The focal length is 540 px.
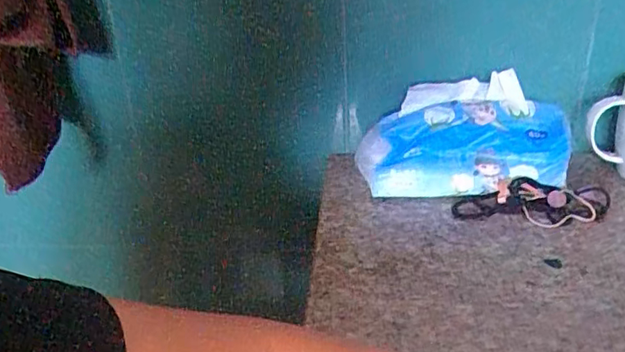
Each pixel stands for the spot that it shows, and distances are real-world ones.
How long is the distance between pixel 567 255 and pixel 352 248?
0.173m

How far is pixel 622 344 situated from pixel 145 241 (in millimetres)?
440

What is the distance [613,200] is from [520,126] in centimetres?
10.6

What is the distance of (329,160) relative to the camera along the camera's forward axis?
612 mm

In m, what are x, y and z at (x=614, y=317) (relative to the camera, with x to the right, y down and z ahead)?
(0.208, 0.098, 0.376)

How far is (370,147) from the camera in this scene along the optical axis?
1.759 feet

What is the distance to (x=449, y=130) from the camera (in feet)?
1.683

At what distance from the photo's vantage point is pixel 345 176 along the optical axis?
57.6 centimetres

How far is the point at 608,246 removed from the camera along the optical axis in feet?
1.461

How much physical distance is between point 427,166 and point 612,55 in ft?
0.719

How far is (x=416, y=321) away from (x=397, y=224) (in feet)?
0.394

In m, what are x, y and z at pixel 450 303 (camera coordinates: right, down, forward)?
(0.102, 0.094, 0.401)

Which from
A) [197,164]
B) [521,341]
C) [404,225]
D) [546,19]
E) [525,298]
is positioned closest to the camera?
[521,341]

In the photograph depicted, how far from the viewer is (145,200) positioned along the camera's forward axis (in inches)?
21.25

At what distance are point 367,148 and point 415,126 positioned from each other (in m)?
0.052

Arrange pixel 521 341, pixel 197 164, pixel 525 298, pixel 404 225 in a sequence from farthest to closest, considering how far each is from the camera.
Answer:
pixel 404 225 → pixel 197 164 → pixel 525 298 → pixel 521 341

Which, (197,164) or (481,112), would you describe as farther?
(481,112)

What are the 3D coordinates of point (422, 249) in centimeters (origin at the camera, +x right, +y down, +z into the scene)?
(9.3, 6.2, 46.1)

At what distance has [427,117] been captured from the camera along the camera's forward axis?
51.5 centimetres

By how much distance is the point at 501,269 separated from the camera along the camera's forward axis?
0.432 meters

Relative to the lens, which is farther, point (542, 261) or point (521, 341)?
point (542, 261)

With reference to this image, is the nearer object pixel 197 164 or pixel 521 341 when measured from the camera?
pixel 521 341

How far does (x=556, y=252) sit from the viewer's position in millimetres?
442
